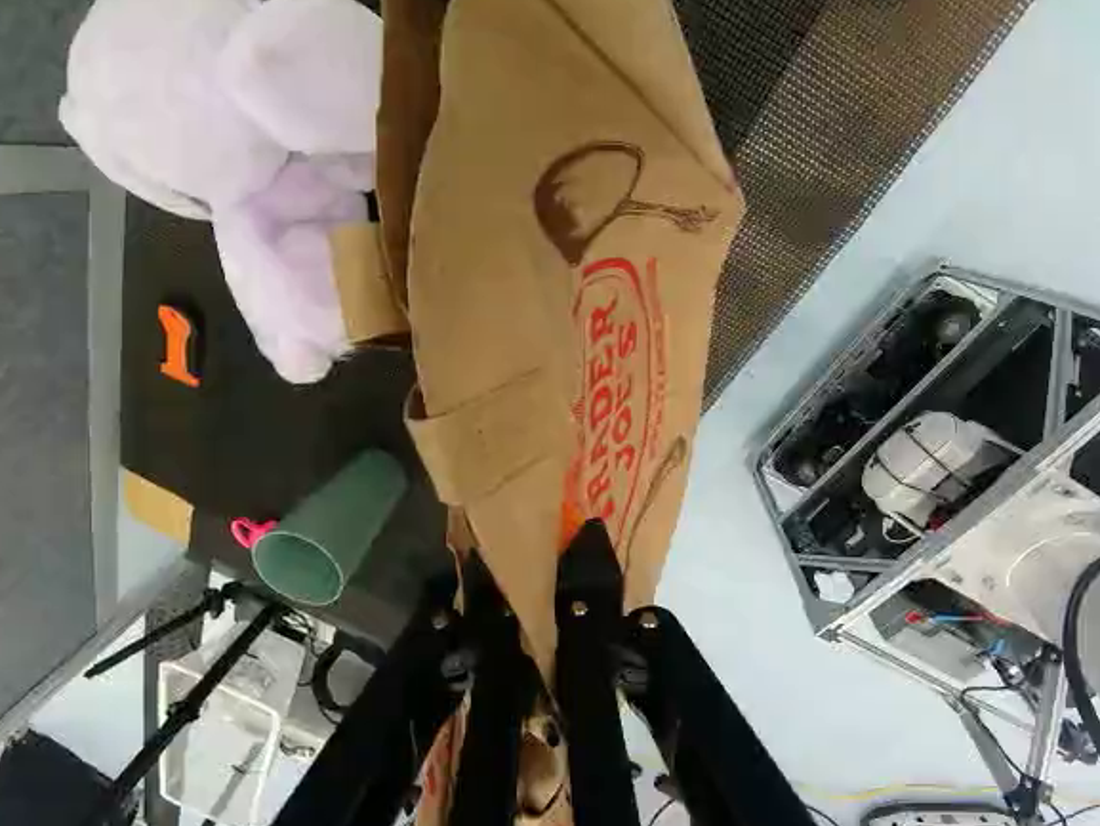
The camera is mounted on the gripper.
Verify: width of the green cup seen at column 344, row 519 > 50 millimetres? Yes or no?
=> yes
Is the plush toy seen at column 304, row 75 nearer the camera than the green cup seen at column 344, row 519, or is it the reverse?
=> plush toy
